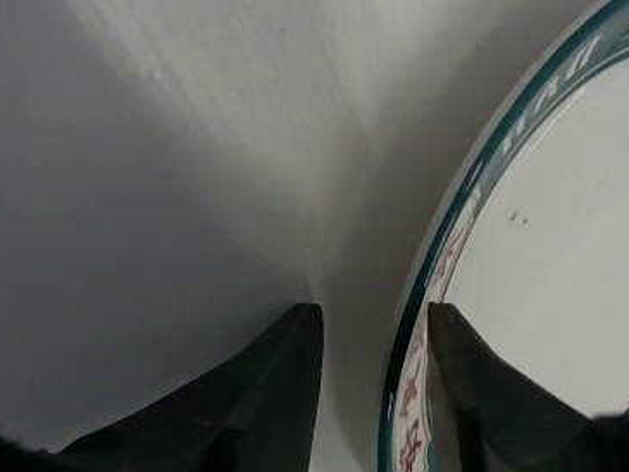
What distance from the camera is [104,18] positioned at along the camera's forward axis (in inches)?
4.15

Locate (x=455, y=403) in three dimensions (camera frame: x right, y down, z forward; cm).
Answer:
(1.9, 2.2, 8.7)

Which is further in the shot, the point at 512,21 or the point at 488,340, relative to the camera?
the point at 488,340

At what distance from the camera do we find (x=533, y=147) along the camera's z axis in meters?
0.162

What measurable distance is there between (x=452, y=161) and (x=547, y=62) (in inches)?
1.21

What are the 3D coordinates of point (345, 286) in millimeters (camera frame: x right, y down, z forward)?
(7, 11, 150)

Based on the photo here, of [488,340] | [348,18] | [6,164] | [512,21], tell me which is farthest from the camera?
[488,340]

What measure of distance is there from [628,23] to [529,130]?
0.117 ft

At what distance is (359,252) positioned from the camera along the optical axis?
0.488ft

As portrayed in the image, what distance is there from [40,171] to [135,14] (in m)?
0.028

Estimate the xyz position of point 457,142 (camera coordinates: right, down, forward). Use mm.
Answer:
(33, -22, 153)

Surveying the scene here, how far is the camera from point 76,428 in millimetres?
125

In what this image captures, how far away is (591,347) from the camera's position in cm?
21.6

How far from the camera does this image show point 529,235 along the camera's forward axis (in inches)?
6.89

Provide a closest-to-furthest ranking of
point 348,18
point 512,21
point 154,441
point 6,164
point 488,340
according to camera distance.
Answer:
point 154,441, point 6,164, point 348,18, point 512,21, point 488,340

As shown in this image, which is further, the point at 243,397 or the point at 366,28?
the point at 366,28

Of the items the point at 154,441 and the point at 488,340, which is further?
the point at 488,340

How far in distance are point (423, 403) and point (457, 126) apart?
0.069 metres

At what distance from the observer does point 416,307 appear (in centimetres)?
13.7

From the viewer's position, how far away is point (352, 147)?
13.8cm

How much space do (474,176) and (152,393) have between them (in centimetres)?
7.6

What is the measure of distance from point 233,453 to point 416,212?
0.092 metres

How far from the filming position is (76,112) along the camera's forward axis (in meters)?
0.108
